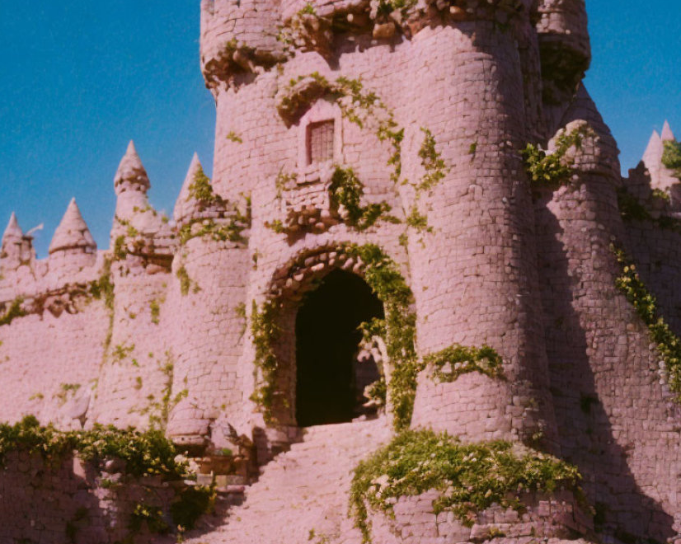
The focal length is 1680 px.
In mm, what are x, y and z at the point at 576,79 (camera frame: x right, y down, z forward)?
(5690, -4637, 40440)

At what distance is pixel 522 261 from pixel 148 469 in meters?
8.91

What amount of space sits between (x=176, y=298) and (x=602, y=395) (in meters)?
10.7

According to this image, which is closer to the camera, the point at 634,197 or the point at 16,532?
the point at 16,532

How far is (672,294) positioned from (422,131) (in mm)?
6689

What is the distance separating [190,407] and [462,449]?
690 cm

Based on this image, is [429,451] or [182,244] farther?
[182,244]

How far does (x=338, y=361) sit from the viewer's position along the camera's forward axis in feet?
138

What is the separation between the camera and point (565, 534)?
3180 cm

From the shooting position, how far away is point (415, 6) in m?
37.6

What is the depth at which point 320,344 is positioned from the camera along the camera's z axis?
41426 millimetres

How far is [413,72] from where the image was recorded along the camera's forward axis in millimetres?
37905

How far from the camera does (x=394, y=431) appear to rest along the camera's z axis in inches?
1390

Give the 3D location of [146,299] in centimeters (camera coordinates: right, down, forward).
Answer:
(-474, 67, 4097)

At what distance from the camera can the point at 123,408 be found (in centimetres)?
3971

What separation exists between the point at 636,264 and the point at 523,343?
455cm

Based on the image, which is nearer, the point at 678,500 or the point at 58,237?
the point at 678,500

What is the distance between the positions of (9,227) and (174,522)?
1411 centimetres

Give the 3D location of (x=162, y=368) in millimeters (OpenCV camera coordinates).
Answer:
(-4194, 2267, 39618)

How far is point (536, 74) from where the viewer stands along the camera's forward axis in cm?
3880

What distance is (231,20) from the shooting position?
40818 mm
